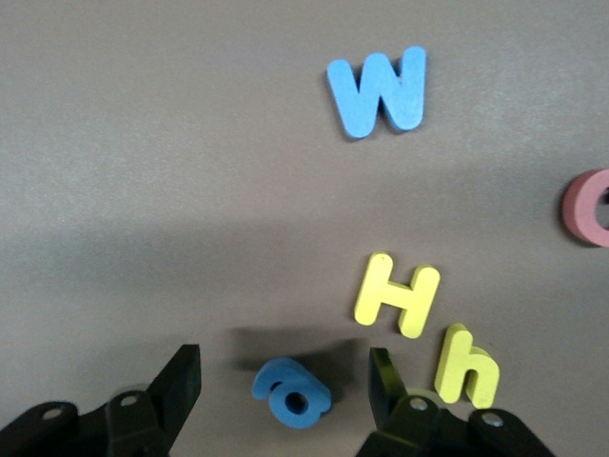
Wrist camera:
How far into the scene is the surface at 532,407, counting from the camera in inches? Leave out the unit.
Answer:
6.5
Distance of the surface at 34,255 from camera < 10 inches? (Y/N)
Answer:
Y.
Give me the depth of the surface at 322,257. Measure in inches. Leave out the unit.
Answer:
6.4
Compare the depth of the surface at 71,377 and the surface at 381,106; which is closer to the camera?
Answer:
surface at 381,106
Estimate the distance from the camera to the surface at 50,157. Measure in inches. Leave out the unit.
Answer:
6.5
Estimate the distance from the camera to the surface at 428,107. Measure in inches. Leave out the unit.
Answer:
6.0
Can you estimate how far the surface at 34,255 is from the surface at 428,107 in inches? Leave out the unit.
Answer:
7.5
